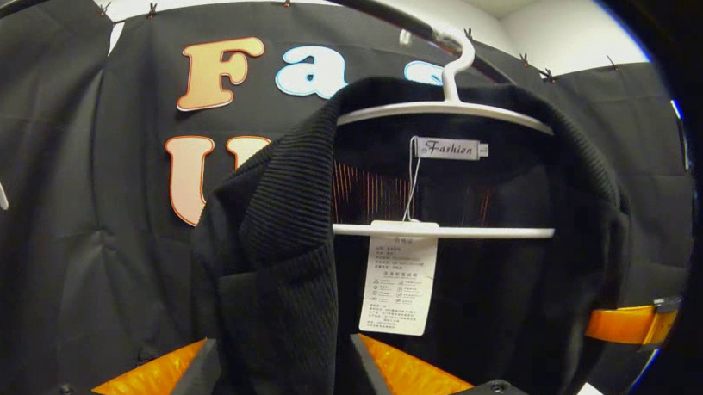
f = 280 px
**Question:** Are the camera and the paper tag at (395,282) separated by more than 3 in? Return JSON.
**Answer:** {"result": true}

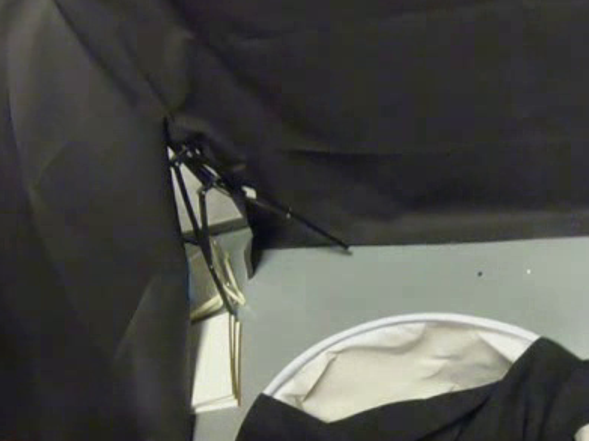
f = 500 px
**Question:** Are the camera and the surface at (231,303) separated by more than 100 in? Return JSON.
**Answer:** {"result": false}

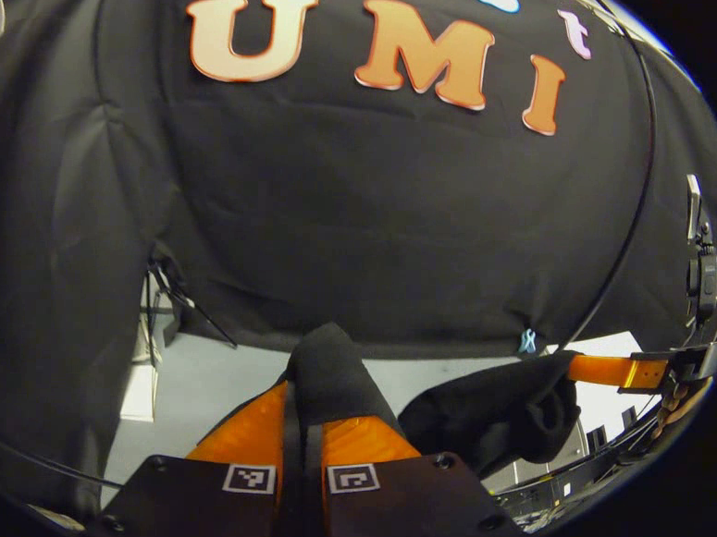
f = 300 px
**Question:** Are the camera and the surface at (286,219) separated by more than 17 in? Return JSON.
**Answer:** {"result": true}

